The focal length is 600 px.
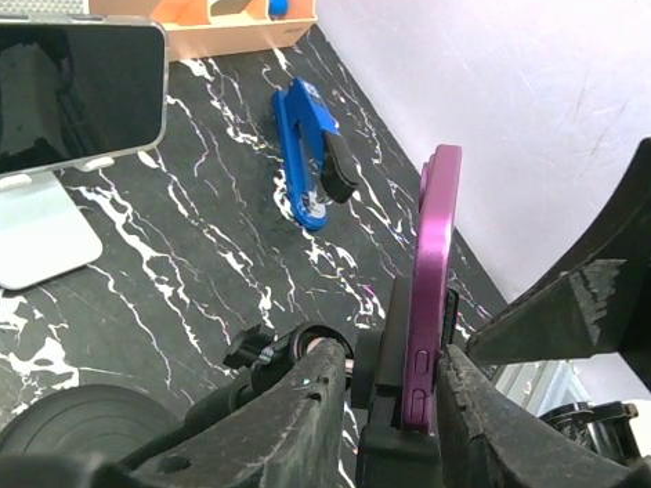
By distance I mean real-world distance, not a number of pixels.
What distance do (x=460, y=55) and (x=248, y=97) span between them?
26.4cm

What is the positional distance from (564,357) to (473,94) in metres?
0.493

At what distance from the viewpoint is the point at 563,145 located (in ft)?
2.148

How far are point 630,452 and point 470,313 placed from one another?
257mm

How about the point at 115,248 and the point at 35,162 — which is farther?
the point at 115,248

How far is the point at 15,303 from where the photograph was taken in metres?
0.347

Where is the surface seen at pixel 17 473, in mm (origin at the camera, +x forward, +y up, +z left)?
(35, -13, 17)

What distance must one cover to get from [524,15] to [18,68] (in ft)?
1.697

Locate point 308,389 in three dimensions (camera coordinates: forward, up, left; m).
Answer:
(0.108, -0.026, 0.003)

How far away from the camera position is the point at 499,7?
2.127 feet

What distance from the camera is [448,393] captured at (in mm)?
108

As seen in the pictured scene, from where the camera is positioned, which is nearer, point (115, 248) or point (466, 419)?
point (466, 419)

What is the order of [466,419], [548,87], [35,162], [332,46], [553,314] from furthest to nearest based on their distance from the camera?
[332,46] → [548,87] → [35,162] → [553,314] → [466,419]

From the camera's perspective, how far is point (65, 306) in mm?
365

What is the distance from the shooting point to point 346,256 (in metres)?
0.558

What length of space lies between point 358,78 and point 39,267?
0.487m

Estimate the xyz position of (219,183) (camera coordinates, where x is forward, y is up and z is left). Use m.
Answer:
(0.497, 0.048, 0.083)

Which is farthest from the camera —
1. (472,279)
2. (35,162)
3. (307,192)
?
(472,279)

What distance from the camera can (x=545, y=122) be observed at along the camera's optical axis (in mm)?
658

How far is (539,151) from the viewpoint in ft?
2.202

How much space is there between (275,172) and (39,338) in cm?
26.1

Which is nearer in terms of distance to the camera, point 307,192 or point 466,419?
point 466,419

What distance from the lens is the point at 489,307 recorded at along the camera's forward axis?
2.272ft
